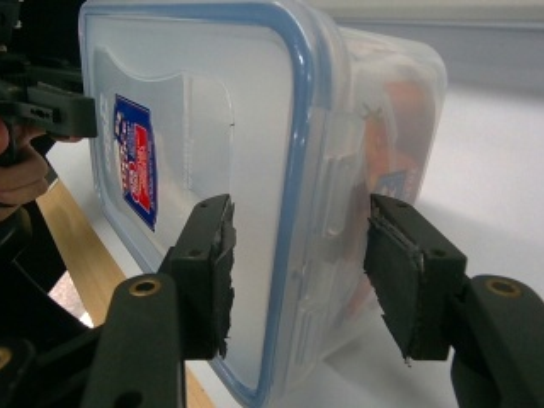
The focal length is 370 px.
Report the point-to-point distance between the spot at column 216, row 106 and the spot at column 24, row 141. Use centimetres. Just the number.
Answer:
22.3
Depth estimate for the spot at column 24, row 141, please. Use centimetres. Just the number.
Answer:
26.1
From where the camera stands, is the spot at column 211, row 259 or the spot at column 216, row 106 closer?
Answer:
spot at column 211, row 259
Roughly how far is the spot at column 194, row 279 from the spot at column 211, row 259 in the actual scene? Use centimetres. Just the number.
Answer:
0.5
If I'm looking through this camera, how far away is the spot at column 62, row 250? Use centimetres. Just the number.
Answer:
36.9
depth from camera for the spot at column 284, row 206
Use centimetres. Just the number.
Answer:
8.4
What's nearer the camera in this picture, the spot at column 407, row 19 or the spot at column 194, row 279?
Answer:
spot at column 194, row 279
